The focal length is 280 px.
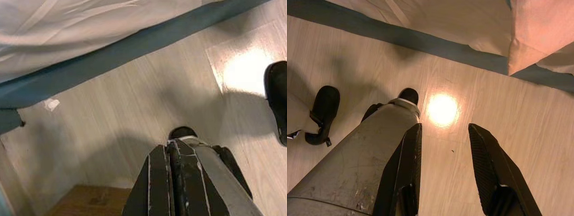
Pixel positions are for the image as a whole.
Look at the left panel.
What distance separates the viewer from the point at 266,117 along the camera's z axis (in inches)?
24.84

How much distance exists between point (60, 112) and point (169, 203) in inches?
25.96

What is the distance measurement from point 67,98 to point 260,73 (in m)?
0.46

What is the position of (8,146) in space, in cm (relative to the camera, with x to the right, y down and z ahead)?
(-35.4, 10.1, 72.6)

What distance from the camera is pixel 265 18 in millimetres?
609

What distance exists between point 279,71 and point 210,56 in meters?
0.15

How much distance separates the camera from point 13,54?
1.177ft

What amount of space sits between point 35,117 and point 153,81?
1.036 feet

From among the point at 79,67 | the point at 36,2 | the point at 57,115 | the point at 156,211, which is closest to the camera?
the point at 156,211

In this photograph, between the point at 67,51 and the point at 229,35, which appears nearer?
the point at 67,51

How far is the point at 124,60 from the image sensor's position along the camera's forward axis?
0.61 metres

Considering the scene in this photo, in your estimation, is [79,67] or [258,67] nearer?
[79,67]

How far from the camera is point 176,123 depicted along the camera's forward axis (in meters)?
0.66

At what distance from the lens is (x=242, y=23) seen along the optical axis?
61.5 cm

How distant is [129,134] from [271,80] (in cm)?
34.9

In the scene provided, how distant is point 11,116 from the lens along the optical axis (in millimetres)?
657

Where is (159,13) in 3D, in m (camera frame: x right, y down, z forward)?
(0.022, -0.124, 0.370)

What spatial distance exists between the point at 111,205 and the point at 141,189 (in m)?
0.54

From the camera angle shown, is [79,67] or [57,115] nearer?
[79,67]

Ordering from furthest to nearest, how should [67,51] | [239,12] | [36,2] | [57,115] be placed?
1. [57,115]
2. [239,12]
3. [67,51]
4. [36,2]

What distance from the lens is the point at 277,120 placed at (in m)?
0.62

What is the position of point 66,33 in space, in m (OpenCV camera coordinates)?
(-0.092, -0.090, 0.340)

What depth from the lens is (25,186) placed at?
2.418ft
